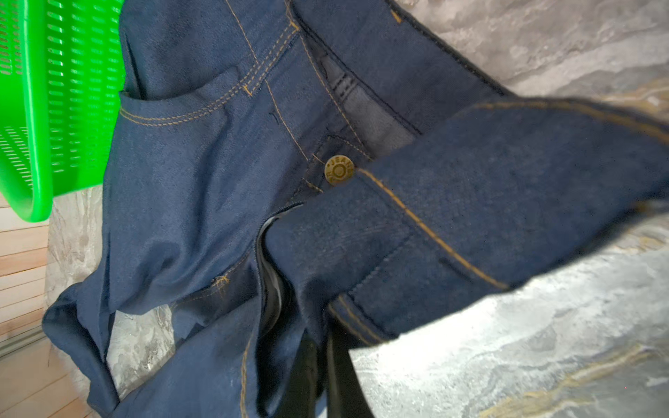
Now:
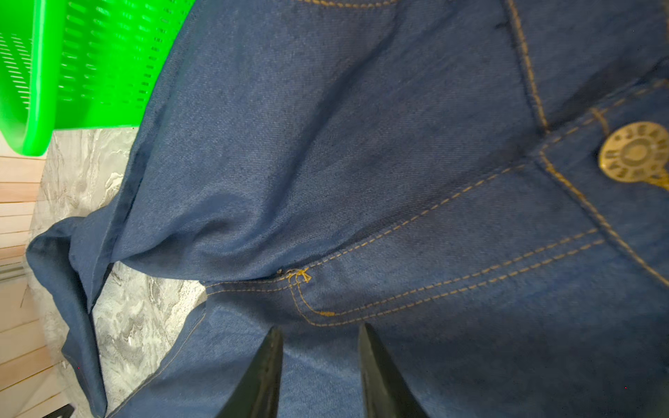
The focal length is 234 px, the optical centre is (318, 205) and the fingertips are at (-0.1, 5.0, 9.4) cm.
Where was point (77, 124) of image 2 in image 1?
[70, 188]
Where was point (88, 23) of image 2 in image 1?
[66, 102]
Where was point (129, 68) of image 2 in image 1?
[103, 128]
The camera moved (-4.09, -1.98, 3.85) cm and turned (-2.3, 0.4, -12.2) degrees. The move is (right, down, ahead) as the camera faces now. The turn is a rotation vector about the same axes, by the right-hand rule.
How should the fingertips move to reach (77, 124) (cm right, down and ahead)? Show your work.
Same point in image 1: (70, 188)
Lens distortion: small
Without the rotation = (70, 188) rotated by (2.3, -0.4, 12.2) degrees = (75, 125)
Disparity in x = 75 − 77 = -2 px, too small to triangulate
Depth by eye ≈ 18.2 cm
Right of the camera ≈ -18.8 cm
Down from the camera ≈ -5.9 cm
From the fingertips = (right, down, depth) − fingertips = (-18.8, -5.9, 18.2) − (-0.1, 5.0, 9.4) = (-18.7, -10.9, 8.8) cm
Between the fingers? no
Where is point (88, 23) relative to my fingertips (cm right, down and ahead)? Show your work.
Same point in image 1: (66, 102)
Lens distortion: small, but non-square pixels can throw off triangulation
Depth by eye ≈ 14.5 cm
Right of the camera ≈ -14.2 cm
Down from the camera ≈ -10.6 cm
From the fingertips = (right, down, depth) − fingertips = (-14.2, -10.6, 14.5) − (-0.1, 5.0, 9.4) = (-14.1, -15.6, 5.1) cm
Between the fingers? no
